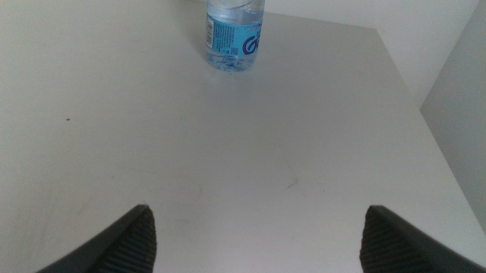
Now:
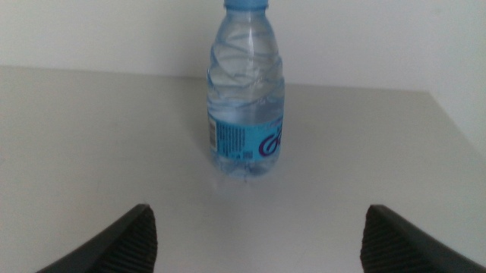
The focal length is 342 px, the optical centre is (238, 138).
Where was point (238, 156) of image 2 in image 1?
[227, 52]
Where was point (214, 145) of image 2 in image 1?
[210, 42]
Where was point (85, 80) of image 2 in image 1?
out of view
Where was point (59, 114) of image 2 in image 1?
[73, 18]
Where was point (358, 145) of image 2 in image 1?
[315, 59]
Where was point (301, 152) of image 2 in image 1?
[273, 59]
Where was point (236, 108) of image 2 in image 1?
[229, 9]
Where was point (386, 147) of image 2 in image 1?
[336, 61]
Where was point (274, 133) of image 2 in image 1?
[254, 36]
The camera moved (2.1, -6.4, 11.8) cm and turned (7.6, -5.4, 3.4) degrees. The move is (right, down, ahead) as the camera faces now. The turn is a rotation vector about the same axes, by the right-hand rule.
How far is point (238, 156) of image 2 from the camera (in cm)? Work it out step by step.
Same point in image 1: (227, 52)
Lens distortion: small
With the camera's turn undone = (227, 52) rotated by (-7.6, 5.4, -3.4) degrees = (256, 99)
Shift in y = 99 - 156 = -57 px
Pixels from centre = 99 - 138 = -39 px
Depth = (focal length * move down - pixels from centre * move ahead) / shift = (342 * (-6.4) - (-39) * 11.8) / (-57) = (-2188.8 - (-460.2)) / (-57) = -1728.6 / (-57) = 30.3 cm
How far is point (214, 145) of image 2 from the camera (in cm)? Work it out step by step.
Same point in image 1: (210, 42)
Lens distortion: small
With the camera's turn undone = (210, 42) rotated by (-7.6, 5.4, -3.4) degrees = (239, 91)
Shift in y = 91 - 145 = -54 px
Pixels from centre = 91 - 138 = -47 px
Depth = (focal length * move down - pixels from centre * move ahead) / shift = (342 * (-6.4) - (-47) * 11.8) / (-54) = (-2188.8 - (-554.6)) / (-54) = -1634.2 / (-54) = 30.3 cm
